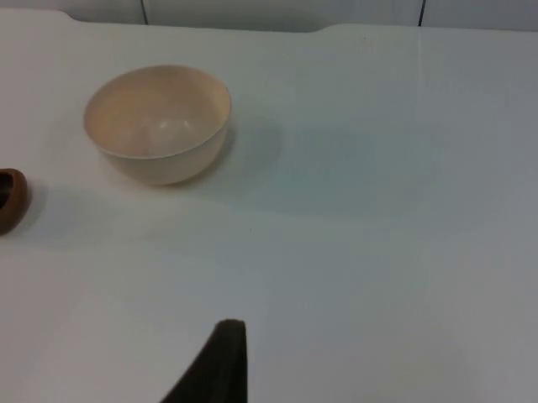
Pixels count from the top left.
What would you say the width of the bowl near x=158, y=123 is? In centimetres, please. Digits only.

14.2

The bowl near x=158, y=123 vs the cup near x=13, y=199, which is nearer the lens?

cup

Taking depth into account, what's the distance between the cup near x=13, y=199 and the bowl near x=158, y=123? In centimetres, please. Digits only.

17.2

